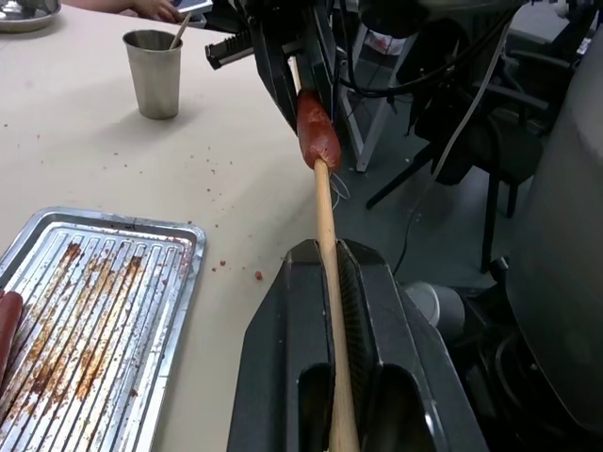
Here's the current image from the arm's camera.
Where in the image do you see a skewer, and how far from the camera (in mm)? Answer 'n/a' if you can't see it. (324, 201), 117 mm
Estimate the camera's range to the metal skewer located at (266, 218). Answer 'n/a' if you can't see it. n/a
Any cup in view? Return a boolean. true
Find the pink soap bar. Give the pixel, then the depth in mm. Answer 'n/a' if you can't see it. n/a
